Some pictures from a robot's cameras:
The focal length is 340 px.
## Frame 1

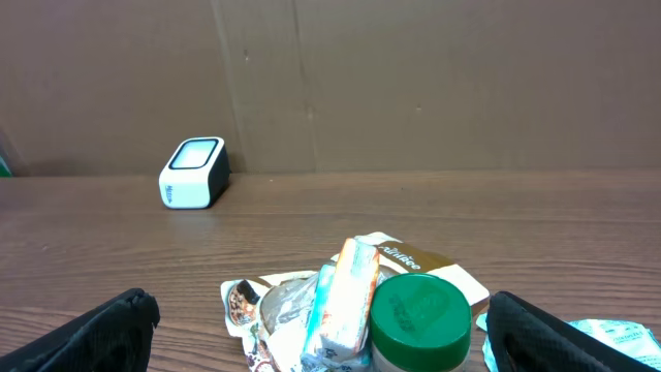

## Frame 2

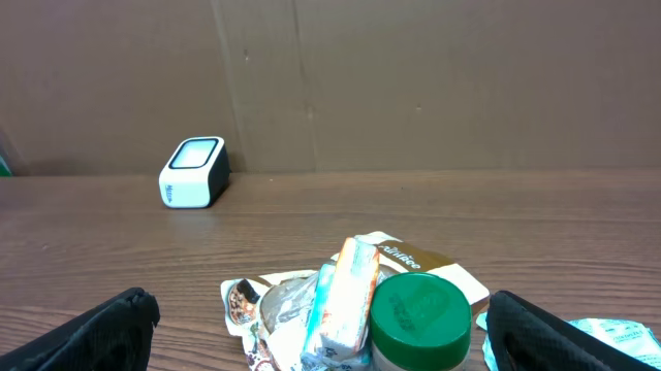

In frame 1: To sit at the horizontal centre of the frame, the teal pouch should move left.
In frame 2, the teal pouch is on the right.
